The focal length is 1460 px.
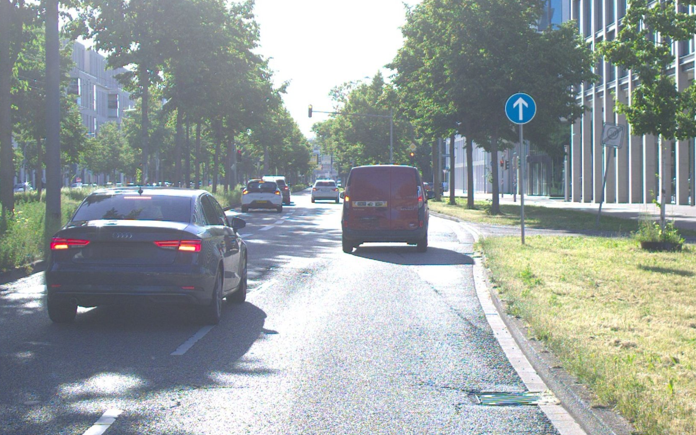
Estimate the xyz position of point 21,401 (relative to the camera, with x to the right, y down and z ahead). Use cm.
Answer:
(-220, 123, 986)

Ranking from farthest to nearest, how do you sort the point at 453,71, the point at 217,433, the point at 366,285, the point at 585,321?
the point at 453,71 > the point at 366,285 > the point at 585,321 > the point at 217,433

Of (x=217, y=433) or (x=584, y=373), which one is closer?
(x=217, y=433)

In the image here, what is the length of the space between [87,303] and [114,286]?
0.96ft

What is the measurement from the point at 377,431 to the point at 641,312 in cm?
688

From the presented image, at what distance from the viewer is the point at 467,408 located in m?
9.94

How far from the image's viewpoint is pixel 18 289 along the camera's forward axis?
19182mm

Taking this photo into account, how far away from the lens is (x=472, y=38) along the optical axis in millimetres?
53909

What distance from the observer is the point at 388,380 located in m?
11.2

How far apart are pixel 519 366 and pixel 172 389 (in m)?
3.14

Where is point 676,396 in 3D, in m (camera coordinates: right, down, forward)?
(2.02, 1.10, 9.01)

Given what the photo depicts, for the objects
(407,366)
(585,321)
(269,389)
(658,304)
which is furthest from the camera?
(658,304)

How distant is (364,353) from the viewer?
1280 cm

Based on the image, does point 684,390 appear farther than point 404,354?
No

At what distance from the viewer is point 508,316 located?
16.2 metres

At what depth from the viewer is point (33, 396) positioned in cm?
1007

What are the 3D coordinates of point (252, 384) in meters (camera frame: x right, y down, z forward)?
(-0.71, 1.23, 10.82)

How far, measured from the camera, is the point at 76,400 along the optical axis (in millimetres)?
10008

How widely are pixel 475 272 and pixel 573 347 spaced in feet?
37.0

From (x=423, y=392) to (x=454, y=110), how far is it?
5736cm

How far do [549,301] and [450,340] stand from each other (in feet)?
6.21

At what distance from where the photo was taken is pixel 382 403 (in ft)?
33.0

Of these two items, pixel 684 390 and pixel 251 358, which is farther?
pixel 251 358
